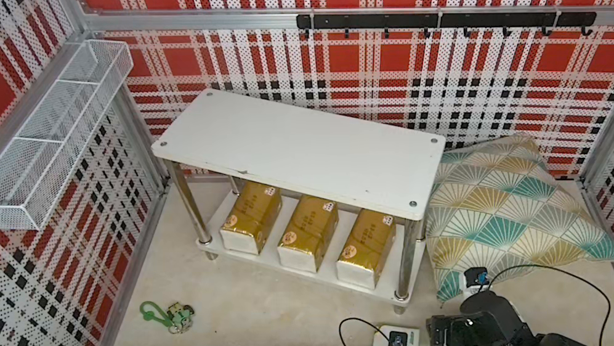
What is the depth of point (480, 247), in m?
0.910
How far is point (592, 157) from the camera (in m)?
1.216
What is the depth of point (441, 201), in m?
0.981
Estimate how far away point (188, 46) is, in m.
0.980
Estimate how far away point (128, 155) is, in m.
1.129
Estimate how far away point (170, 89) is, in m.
1.069
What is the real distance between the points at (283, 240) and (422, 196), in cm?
34.0
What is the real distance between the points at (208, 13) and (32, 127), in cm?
40.3
